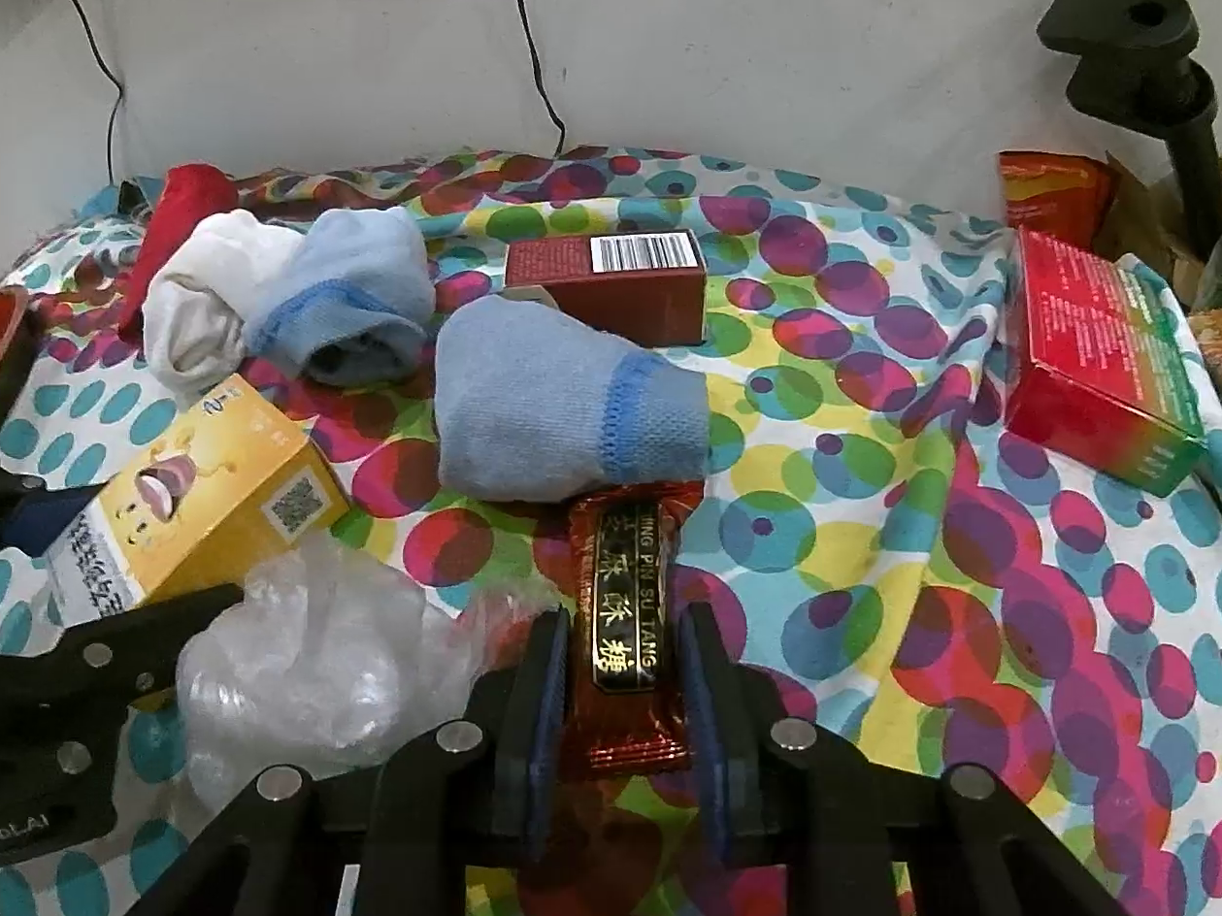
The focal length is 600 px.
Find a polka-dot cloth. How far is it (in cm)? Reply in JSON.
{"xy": [942, 589], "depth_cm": 13.3}
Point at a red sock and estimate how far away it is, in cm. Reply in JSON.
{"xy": [198, 190], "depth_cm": 20.8}
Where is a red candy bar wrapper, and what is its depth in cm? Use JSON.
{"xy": [624, 699], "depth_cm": 10.7}
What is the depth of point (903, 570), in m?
0.121
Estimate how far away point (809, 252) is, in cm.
21.8
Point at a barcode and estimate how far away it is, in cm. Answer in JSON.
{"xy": [641, 251], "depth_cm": 17.8}
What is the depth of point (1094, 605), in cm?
12.5
